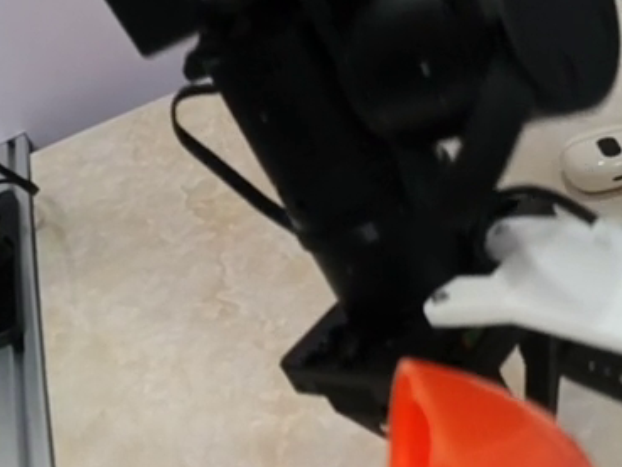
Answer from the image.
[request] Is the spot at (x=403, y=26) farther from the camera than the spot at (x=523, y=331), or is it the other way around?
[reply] The spot at (x=523, y=331).
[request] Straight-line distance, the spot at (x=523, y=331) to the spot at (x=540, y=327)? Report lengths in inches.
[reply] Roughly 1.5 in.
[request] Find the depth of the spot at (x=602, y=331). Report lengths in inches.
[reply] Roughly 9.3 in.
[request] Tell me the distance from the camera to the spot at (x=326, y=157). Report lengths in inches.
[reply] Roughly 10.2 in.
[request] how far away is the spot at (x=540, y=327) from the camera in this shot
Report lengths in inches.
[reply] Roughly 9.8 in.
